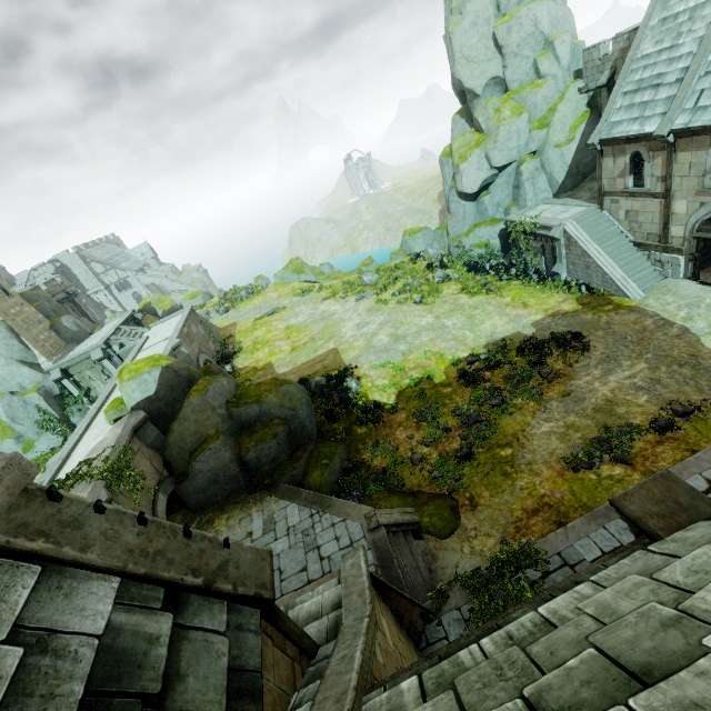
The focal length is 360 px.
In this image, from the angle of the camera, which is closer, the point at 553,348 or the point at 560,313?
the point at 553,348

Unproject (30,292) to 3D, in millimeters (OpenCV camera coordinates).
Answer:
(-28579, -5520, 31266)

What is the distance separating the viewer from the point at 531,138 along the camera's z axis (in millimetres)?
25312

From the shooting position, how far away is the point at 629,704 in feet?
7.39

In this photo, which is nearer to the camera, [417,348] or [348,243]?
[417,348]

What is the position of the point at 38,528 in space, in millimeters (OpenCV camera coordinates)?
(-3257, 1774, 3650)

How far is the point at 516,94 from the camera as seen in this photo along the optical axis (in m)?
25.5

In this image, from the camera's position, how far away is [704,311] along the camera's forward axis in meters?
16.9

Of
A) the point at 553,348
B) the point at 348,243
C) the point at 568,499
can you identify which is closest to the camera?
the point at 568,499

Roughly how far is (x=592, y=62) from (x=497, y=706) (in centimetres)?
3297

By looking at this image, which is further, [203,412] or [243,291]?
[243,291]

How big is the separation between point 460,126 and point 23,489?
36591 mm

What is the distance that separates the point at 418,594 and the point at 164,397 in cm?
1427

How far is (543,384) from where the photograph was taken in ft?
55.8

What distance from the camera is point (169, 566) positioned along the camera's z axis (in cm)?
421

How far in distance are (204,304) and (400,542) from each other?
42351mm

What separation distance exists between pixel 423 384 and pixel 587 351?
8.21 meters

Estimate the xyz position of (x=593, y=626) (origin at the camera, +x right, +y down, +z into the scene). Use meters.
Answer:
(2.11, 2.39, 3.14)

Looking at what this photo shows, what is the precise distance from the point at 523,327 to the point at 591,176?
13.2m

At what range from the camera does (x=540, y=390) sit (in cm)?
1673

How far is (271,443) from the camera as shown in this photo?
1688 centimetres

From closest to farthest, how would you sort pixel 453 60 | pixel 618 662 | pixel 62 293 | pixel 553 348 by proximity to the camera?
1. pixel 618 662
2. pixel 553 348
3. pixel 453 60
4. pixel 62 293

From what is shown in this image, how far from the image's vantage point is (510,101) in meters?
25.4
